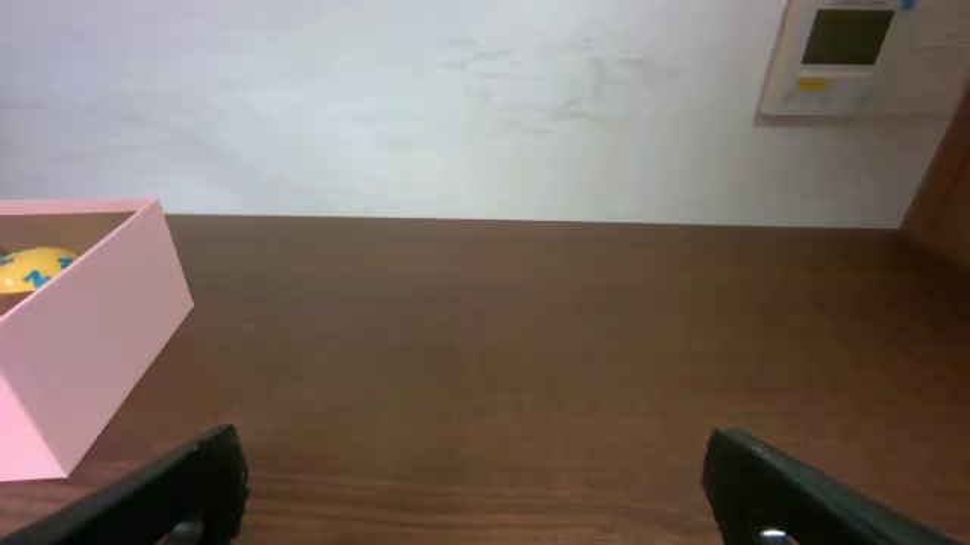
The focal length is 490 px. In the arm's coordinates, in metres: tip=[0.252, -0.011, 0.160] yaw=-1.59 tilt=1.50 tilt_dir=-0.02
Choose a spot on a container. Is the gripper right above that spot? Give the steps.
Container: at (91, 333)
Where the gripper would land: below the image
Error right in the image ≈ -0.245 m
Error up in the image ≈ 0.182 m
Image right, in the arm's axes = (cos(yaw), sin(yaw)) = (cos(-1.59), sin(-1.59)) = (-0.019, -1.000)
Image up, in the arm's axes = (-sin(yaw), cos(yaw)) = (1.000, -0.019)
Move = error right × image right + error up × image up = -0.245 × (-0.019, -1.000) + 0.182 × (1.000, -0.019) = (0.187, 0.242) m
Goal = tip + move = (0.252, -0.011) + (0.187, 0.242) = (0.439, 0.231) m
Length of the move = √(0.187² + 0.242²) = 0.306 m
Lined up (within 0.02 m)? 0.306 ≥ 0.02, so no
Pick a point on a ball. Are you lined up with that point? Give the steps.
Ball: at (31, 271)
Where the gripper would land: below the image
Error right in the image ≈ -0.331 m
Error up in the image ≈ 0.246 m
Image right, in the arm's axes = (cos(yaw), sin(yaw)) = (cos(-1.59), sin(-1.59)) = (-0.019, -1.000)
Image up, in the arm's axes = (-sin(yaw), cos(yaw)) = (1.000, -0.019)
Move = error right × image right + error up × image up = -0.331 × (-0.019, -1.000) + 0.246 × (1.000, -0.019) = (0.252, 0.326) m
Goal = tip + move = (0.252, -0.011) + (0.252, 0.326) = (0.504, 0.315) m
Length of the move = √(0.252² + 0.326²) = 0.412 m
Lined up (within 0.02 m)? 0.412 ≥ 0.02, so no
